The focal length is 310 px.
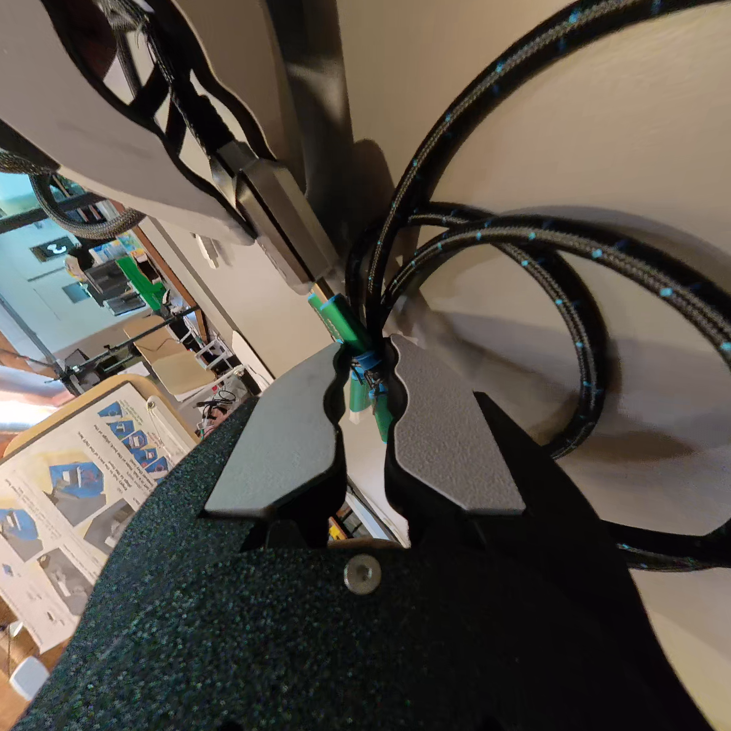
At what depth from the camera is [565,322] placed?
0.09 metres

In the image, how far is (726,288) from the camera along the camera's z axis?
0.213ft

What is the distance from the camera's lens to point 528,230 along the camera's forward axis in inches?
3.01

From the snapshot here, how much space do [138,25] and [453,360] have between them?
0.606 feet

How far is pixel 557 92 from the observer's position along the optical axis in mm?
67

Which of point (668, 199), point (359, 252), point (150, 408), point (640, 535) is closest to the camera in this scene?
point (668, 199)

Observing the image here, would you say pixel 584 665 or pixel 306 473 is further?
pixel 306 473

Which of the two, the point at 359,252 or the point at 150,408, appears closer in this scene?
the point at 359,252

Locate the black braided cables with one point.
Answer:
[554,253]

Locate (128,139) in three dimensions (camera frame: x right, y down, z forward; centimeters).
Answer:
(-6.5, -6.2, 8.4)

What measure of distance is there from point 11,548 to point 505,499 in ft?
2.55

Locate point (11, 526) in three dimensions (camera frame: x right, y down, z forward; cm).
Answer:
(-55.4, 25.2, 47.9)

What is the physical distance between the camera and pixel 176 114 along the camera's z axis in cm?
12.2

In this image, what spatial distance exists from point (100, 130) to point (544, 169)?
0.375 feet

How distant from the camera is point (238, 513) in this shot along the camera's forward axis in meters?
0.06

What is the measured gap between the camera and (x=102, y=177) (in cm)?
8.6

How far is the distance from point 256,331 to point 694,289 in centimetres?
38.8

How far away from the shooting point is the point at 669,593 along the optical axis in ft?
0.41
